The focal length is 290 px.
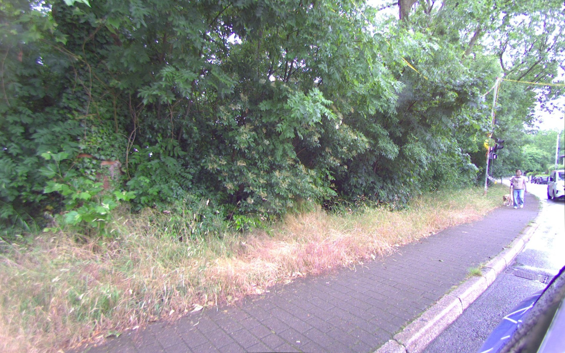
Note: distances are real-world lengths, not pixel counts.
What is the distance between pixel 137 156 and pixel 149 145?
233mm

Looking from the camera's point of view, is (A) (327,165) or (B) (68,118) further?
(A) (327,165)

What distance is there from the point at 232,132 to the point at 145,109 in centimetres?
154

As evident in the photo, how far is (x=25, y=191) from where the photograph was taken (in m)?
3.58

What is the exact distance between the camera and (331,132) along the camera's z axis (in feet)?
18.9

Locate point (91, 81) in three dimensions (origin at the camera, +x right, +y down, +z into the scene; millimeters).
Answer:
(-2476, -1171, 3869)

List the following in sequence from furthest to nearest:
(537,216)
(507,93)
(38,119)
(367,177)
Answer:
(507,93)
(537,216)
(367,177)
(38,119)

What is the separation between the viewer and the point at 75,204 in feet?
12.1

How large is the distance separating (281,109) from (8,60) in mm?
3056

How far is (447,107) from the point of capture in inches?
281

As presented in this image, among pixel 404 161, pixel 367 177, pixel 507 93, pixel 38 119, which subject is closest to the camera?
pixel 38 119

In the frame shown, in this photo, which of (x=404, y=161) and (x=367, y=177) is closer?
(x=367, y=177)

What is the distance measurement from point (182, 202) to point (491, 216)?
9.67m

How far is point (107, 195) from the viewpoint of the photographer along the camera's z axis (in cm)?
355

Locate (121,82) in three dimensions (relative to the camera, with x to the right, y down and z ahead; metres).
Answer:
(-2.00, -1.11, 3.70)

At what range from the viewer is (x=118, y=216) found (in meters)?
3.76

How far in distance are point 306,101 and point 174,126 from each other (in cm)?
213

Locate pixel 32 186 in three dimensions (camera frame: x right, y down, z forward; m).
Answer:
(-2.85, 0.14, 3.37)

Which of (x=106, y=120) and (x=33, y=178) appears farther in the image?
(x=106, y=120)

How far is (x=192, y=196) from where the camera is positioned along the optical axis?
445cm

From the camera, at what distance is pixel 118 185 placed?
4176 mm

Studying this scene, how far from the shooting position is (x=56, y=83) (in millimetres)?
3842

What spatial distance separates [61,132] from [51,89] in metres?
0.72
